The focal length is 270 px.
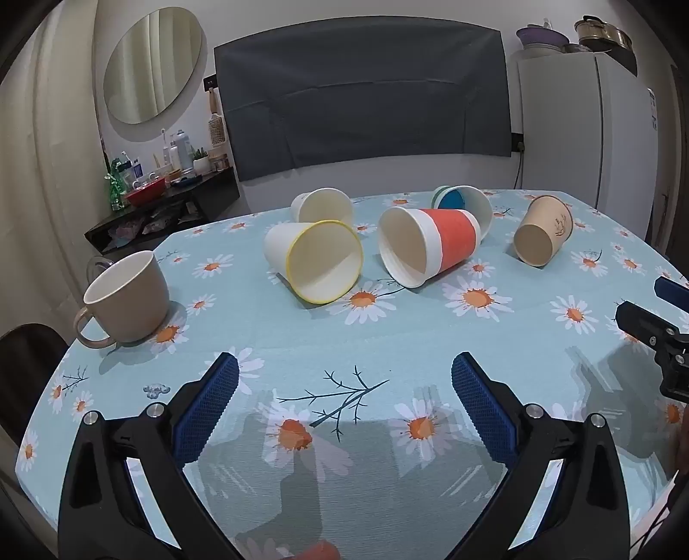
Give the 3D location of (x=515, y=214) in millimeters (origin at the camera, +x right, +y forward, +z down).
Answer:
(292, 376, -113)

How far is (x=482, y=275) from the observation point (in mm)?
246

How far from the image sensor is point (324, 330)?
0.212m

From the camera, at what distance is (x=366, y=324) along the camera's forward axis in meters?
0.213

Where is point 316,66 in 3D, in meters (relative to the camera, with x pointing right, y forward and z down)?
(-0.101, 0.730, -0.775)

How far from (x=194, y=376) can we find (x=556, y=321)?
308mm

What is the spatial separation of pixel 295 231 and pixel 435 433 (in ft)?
0.591

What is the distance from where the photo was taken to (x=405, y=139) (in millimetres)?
887

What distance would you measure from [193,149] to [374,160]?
0.738 metres

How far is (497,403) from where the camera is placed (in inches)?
2.78

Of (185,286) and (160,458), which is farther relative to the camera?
(185,286)

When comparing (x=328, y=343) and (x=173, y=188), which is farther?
(x=173, y=188)

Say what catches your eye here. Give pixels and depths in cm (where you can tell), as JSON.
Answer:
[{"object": "counter", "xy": [388, 345], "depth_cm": 19.0}, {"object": "dark cloth", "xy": [362, 95], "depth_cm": 79.5}, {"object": "low shelf", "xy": [172, 203], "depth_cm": 69.8}, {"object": "oval mirror", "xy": [153, 65]}]

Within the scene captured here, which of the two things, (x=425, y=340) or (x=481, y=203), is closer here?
(x=425, y=340)

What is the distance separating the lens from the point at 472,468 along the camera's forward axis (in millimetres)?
103

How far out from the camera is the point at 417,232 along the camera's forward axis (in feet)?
0.727

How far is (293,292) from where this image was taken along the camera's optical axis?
0.861ft

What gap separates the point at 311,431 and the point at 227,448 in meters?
0.056
